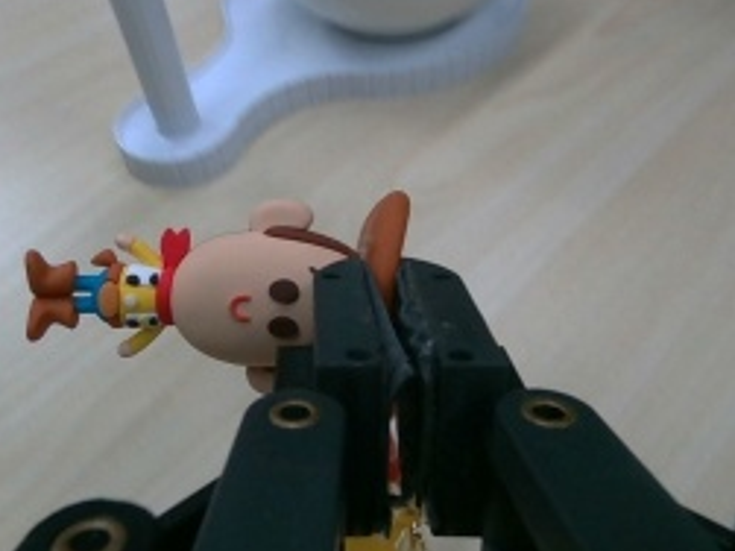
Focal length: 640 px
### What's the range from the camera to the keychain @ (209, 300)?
Approx. 12.4cm

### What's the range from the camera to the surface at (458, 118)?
Approx. 29.8cm

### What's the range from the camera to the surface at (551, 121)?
Approx. 29.5cm

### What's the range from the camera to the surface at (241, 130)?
Approx. 28.3cm

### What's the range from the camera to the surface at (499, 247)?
Approx. 25.1cm

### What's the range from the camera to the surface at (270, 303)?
Approx. 12.5cm

